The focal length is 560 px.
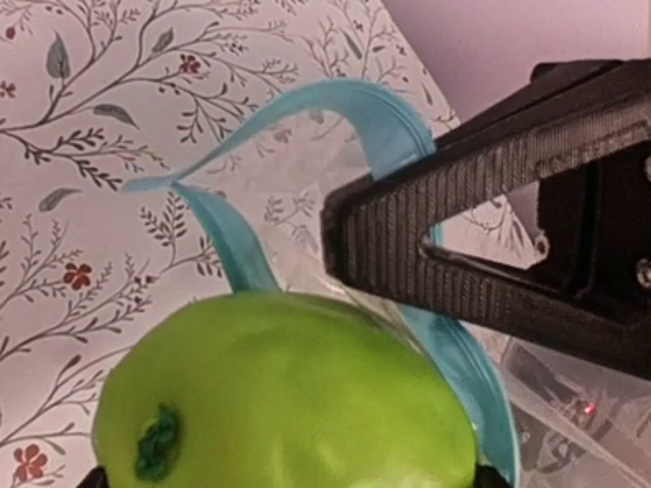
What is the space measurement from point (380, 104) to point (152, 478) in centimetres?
7.4

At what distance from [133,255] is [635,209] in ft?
0.743

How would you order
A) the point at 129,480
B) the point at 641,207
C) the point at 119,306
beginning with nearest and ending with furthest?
the point at 129,480
the point at 641,207
the point at 119,306

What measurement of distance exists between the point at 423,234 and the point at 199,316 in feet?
0.133

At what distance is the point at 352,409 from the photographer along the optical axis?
3.02 inches

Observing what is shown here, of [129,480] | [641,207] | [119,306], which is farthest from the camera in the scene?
[119,306]

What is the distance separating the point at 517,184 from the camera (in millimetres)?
94

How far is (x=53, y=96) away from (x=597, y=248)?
0.854ft

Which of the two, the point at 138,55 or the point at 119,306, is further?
the point at 138,55

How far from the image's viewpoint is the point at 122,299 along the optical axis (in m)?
0.252

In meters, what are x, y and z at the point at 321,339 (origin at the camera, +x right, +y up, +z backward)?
(-0.001, -0.014, -0.084)

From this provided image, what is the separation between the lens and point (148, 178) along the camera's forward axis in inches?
11.27

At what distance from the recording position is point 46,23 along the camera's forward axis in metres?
0.270

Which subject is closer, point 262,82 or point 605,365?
point 605,365

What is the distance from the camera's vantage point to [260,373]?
0.078 m

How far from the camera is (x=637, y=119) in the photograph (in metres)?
0.088

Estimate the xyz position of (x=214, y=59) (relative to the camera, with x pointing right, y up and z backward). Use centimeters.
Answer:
(-7.3, 12.2, -35.3)

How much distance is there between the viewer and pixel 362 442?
74mm

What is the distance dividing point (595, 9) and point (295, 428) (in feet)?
1.882

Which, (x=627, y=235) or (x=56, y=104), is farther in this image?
(x=56, y=104)

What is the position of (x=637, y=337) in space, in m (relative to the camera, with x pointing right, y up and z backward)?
(0.062, -0.019, -0.100)

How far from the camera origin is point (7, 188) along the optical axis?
0.228m

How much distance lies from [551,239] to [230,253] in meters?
0.074
